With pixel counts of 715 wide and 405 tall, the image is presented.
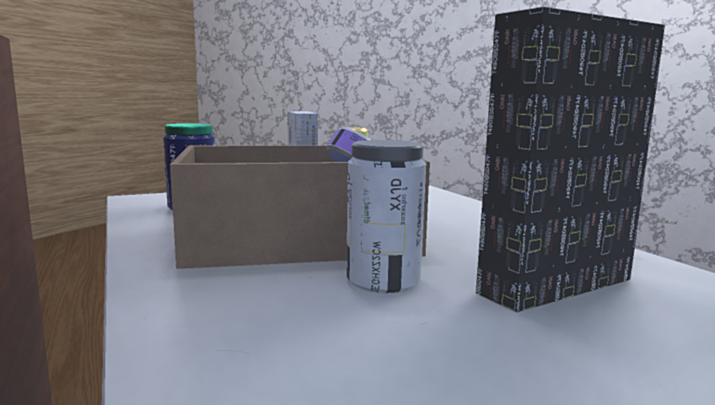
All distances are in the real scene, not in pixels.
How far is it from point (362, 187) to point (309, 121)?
0.327 m

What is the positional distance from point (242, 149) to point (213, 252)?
21.8cm

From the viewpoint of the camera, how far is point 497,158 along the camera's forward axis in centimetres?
49.1

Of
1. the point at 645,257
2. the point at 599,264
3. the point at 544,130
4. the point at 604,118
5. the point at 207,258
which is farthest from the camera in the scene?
the point at 645,257

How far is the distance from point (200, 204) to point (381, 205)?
214mm

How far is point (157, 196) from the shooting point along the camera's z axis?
987 millimetres

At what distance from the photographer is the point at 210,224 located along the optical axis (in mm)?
589

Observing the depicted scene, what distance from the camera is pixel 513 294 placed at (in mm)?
490

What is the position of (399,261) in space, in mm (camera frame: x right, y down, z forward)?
(42, 60, 521)

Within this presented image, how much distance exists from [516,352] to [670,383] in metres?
0.108

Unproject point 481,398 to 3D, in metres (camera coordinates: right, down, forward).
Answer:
(0.084, 0.133, 0.351)

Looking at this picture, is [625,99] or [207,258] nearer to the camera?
[625,99]

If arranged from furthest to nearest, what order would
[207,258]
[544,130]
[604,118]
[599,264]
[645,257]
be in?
[645,257]
[207,258]
[599,264]
[604,118]
[544,130]

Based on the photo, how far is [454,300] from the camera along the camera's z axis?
0.515 m

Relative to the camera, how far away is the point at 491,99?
0.491m

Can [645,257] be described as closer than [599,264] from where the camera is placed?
No

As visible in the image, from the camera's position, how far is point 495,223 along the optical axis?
502 mm

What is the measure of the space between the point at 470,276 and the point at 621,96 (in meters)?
0.242

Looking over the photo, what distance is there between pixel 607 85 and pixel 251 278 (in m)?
0.412

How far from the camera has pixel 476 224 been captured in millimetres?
816

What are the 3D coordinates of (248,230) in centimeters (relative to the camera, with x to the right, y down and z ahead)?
(-12.7, 3.3, 59.9)

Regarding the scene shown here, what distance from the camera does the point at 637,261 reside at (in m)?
0.648
